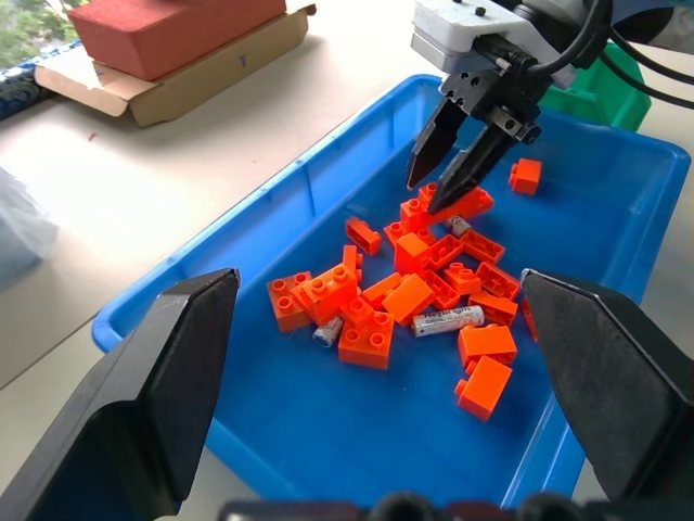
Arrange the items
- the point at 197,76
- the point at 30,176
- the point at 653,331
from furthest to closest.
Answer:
the point at 197,76 → the point at 30,176 → the point at 653,331

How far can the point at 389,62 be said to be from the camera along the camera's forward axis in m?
0.53

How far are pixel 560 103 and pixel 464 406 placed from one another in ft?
0.82

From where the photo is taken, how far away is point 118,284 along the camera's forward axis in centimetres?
30.5

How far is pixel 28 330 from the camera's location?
0.931 feet

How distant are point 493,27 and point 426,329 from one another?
16.7cm

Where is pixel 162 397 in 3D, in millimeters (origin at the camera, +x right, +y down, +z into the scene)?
(-27, 20, 62)

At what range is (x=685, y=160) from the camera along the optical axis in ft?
0.93

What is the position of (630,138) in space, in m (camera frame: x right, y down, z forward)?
(0.206, -0.091, 0.307)

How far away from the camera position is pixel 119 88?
1.380ft

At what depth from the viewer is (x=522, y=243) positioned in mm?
312

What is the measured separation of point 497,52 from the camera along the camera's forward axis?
0.22 metres

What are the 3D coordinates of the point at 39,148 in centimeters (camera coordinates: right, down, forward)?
(-31.4, -11.8, 43.1)

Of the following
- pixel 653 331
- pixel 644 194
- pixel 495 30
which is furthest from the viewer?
pixel 644 194

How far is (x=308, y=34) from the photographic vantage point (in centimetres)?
59.4

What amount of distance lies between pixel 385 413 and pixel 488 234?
15.8 cm

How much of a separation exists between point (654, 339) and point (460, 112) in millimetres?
271

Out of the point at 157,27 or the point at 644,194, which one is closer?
the point at 644,194

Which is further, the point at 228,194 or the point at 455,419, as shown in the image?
the point at 228,194

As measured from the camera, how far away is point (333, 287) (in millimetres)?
243

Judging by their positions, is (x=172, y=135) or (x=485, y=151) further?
(x=172, y=135)

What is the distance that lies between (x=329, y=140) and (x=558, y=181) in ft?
0.64

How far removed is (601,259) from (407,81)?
0.21 meters
